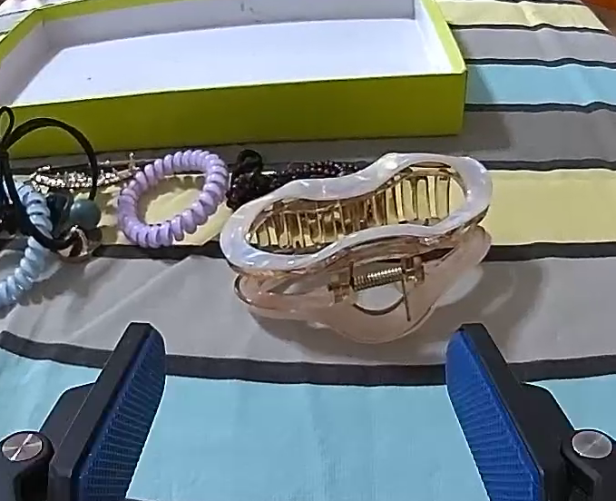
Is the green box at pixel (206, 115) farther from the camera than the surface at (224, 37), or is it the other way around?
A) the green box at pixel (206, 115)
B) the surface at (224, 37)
B

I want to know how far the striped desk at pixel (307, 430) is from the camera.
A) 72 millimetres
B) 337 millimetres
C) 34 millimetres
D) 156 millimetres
D

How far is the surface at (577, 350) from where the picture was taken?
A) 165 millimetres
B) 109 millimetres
A

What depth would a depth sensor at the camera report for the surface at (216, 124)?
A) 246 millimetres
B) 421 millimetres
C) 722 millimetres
A

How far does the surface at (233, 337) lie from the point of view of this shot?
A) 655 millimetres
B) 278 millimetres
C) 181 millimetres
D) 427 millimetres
C

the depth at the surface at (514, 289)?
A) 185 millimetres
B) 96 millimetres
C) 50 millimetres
A

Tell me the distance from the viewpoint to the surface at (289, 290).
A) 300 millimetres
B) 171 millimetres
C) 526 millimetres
B

